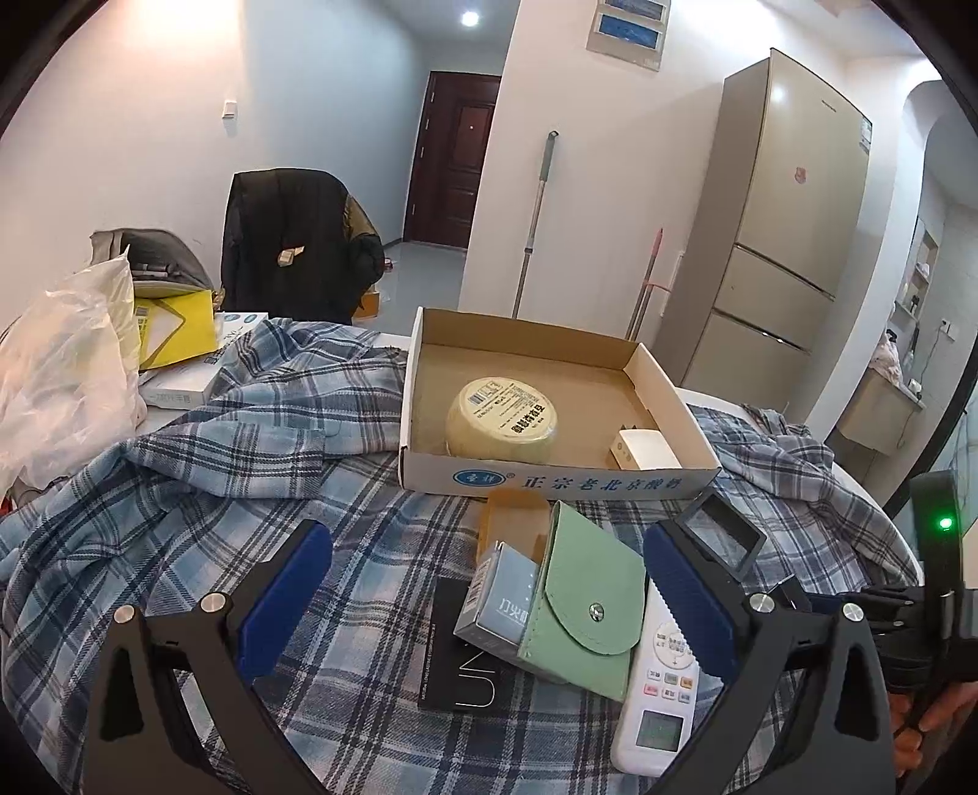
### Camera distance of the round yellow tub seen at (502, 419) (centimeters)? Just the number.
22.7

### Can I get the width of the round yellow tub seen at (502, 419) (centimeters)? Just the number.
6.8

### Is the fridge seen at (771, 245) nearer the camera than the open cardboard box seen at (551, 480), or is it the reverse?
open cardboard box

### I want the one farther from the camera, the black coat seen at (294, 245) or the white adapter seen at (645, 450).
black coat

### How far off is the grey carton seen at (499, 603) from whoever took this picture (centimeters)? Just the number.
13.9

